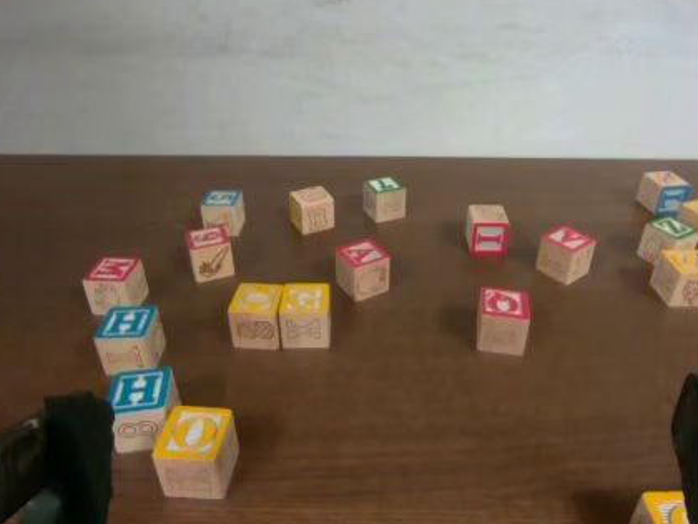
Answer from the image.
If you want to line up with the yellow block at (196, 425), is it a left or a right move? Tell me briefly.
=> Left for the yellow block at (196, 425).
What is the forward (approach-axis) distance from the jaw tips to the yellow block at (196, 425)? Tell me briefly.
=> 11.9 cm from the fingertips.
